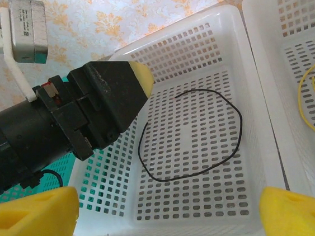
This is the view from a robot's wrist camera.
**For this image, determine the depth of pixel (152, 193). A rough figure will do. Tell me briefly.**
The distance from the camera to pixel (152, 193) is 35 cm.

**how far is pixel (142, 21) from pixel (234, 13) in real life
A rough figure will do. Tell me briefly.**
The Euclidean distance from pixel (234, 13) to pixel (142, 21) measures 16 cm.

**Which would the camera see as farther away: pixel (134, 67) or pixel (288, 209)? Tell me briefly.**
Of pixel (134, 67) and pixel (288, 209), the more distant from the viewpoint is pixel (134, 67).

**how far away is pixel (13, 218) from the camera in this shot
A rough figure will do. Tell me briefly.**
Measured from the camera, pixel (13, 218) is 8 cm away.

